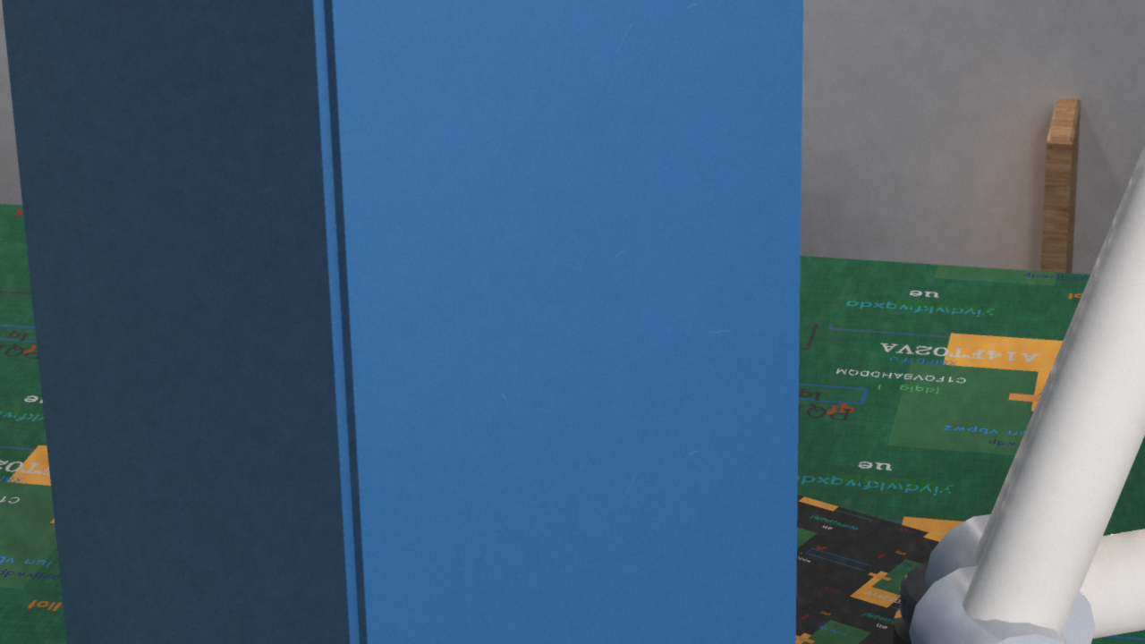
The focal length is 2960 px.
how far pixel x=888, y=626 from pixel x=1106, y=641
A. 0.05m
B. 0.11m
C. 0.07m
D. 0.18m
B.
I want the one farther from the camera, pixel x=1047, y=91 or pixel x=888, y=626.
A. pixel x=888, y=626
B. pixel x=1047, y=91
B.
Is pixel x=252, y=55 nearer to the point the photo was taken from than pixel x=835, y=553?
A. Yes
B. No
A.
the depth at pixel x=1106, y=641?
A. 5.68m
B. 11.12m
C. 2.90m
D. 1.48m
D.
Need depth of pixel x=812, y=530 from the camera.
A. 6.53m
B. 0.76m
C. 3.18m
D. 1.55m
D.
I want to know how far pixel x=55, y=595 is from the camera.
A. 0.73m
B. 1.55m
B.
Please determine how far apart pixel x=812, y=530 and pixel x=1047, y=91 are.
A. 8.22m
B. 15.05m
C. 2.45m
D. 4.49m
C.
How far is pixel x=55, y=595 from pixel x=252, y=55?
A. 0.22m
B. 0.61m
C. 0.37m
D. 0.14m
B.
